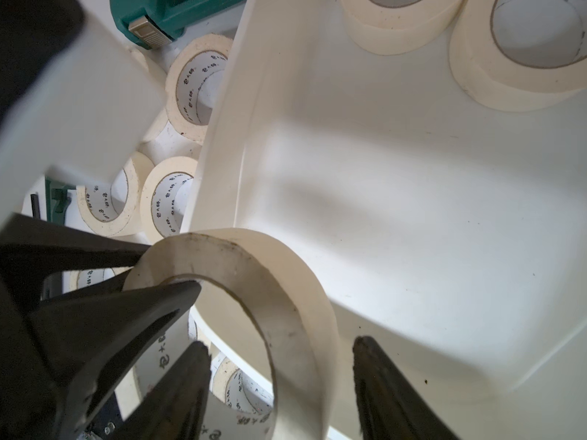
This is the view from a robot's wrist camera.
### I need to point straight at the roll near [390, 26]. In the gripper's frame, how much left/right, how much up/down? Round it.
In gripper coordinates, pointing the fingers straight at the roll near [390, 26] calls for a shift of 0.10 m right and 0.13 m up.

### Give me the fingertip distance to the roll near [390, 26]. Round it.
Measured at the fingertips, my distance to the roll near [390, 26] is 0.26 m.

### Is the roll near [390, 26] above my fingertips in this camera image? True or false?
True.

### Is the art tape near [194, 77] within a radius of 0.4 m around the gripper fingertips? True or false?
True

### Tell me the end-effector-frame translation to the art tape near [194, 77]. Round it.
Using the gripper's own axes, the move from the fingertips to the art tape near [194, 77] is 0.10 m left, 0.10 m up and 0.27 m forward.

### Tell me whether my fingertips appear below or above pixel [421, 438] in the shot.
The fingertips appear above pixel [421, 438] in the shot.

